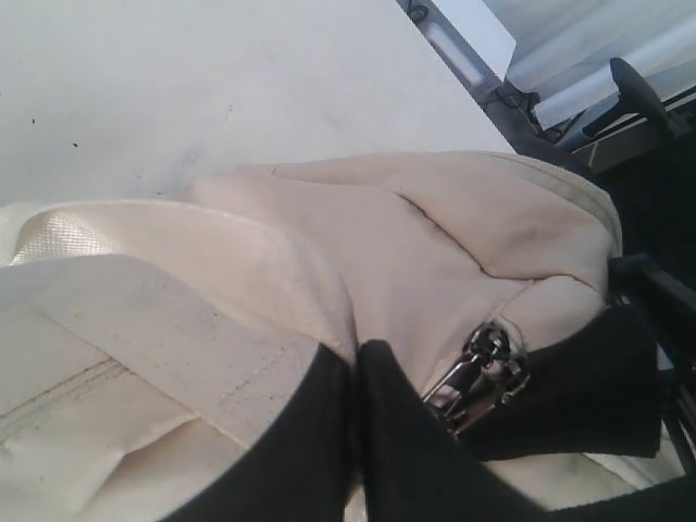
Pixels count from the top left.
Query: Estimate the distance from the camera to point 166,307.
A. 27 cm B. 45 cm
Result: A
Query: Estimate the distance from the camera to point 17,374.
A. 14 cm B. 61 cm C. 38 cm D. 23 cm
Result: D
Query: Estimate the distance from the camera to point 21,66.
A. 54 cm B. 30 cm C. 17 cm D. 9 cm
Result: B
Query: Estimate the distance from the camera to point 686,57.
A. 306 cm B. 216 cm C. 436 cm
Result: B
Query: Estimate the distance from the camera to point 517,94.
A. 144 cm B. 79 cm C. 264 cm D. 485 cm
Result: C
Query: Estimate the distance from the camera to point 668,141.
A. 313 cm B. 125 cm C. 197 cm
Result: B
